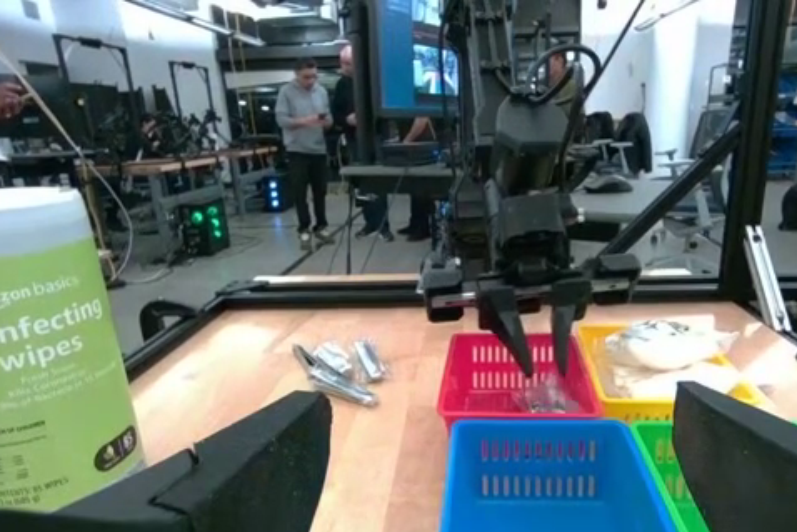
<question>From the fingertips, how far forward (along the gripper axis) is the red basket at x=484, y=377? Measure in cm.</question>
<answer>~39.1 cm</answer>
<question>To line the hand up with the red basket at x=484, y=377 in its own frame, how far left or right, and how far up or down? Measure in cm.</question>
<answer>Right by 2.3 cm, then down by 19.8 cm</answer>
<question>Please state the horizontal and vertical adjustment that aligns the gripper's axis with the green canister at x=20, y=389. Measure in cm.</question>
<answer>Left by 24.2 cm, then down by 8.5 cm</answer>
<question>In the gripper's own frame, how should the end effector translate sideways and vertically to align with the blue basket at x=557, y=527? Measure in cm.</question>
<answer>Right by 6.0 cm, then down by 20.1 cm</answer>
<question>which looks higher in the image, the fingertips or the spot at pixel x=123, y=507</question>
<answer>The fingertips</answer>
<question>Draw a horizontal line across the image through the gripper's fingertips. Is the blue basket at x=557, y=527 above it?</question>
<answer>No</answer>
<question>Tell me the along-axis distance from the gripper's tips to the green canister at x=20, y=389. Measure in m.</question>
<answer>~0.157 m</answer>
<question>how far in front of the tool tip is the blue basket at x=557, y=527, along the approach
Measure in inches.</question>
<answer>~7.3 in</answer>
